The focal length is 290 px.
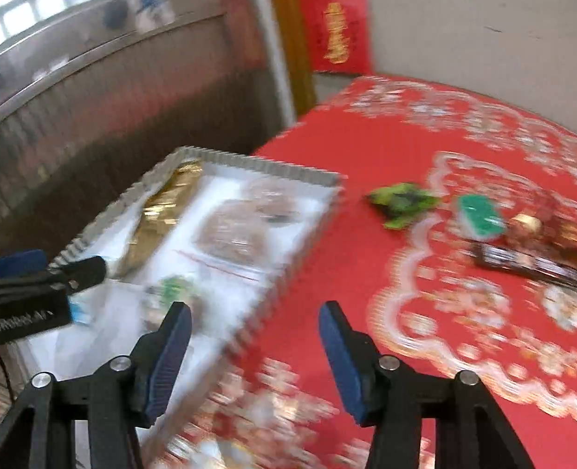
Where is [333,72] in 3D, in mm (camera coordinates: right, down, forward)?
(126, -410, 643)

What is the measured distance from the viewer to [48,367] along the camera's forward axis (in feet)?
0.600

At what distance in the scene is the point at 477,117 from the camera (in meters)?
0.389

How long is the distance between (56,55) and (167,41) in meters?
0.205

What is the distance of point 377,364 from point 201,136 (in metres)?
0.569

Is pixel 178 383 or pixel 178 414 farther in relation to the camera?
pixel 178 383

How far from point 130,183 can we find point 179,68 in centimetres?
23.6

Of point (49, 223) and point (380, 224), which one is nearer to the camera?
point (380, 224)

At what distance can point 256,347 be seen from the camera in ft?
0.639

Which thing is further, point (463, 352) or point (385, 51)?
point (385, 51)

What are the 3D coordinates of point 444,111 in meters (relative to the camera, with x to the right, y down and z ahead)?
(0.277, -0.208, 0.409)

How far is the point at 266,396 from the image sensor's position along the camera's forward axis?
0.552 feet

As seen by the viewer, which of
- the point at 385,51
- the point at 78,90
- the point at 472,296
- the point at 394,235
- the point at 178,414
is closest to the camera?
the point at 178,414

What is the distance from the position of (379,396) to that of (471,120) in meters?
0.489

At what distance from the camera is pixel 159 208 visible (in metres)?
0.282

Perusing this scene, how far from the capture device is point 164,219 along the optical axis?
0.922 feet

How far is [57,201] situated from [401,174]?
1.611ft

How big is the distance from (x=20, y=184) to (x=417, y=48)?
2.587 ft

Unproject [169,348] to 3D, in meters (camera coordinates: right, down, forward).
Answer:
(-0.036, 0.036, 0.079)

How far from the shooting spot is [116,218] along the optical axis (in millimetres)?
291

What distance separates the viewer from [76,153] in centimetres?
34.3

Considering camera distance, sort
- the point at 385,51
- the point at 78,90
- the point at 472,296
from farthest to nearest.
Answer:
the point at 385,51
the point at 78,90
the point at 472,296

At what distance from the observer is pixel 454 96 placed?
454mm
